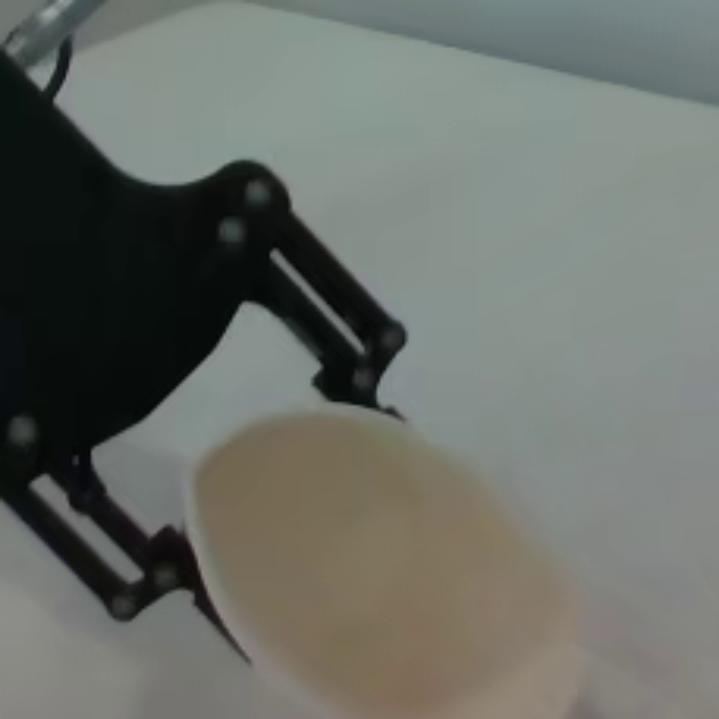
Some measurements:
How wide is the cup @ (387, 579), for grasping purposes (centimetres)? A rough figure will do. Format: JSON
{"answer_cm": 6}

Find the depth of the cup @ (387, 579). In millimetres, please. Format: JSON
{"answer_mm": 373}

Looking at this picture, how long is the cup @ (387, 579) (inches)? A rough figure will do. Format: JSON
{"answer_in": 3}

